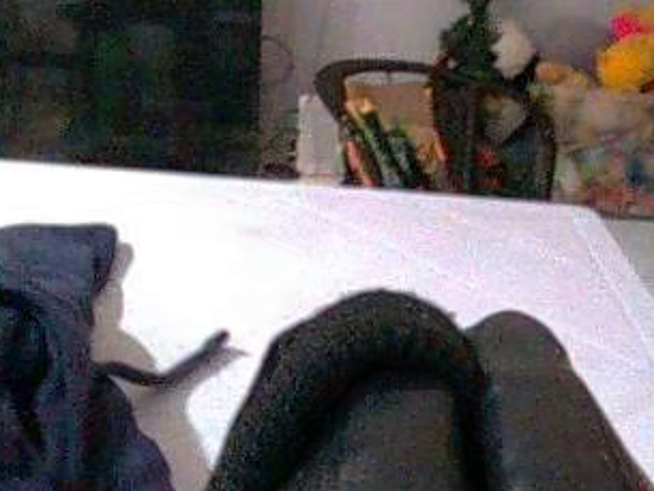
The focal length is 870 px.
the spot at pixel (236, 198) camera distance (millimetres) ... 788
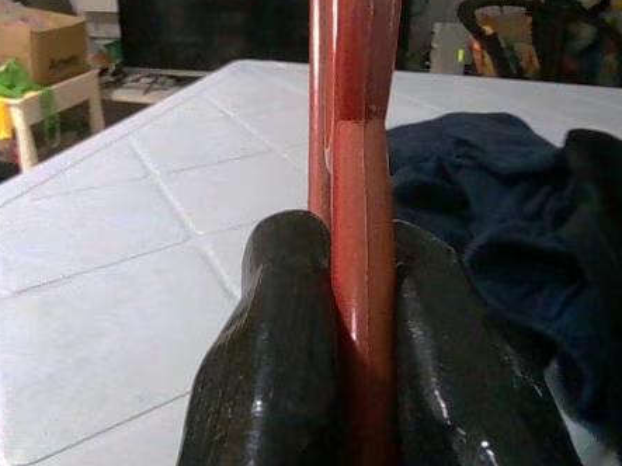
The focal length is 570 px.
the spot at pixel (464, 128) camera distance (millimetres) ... 502
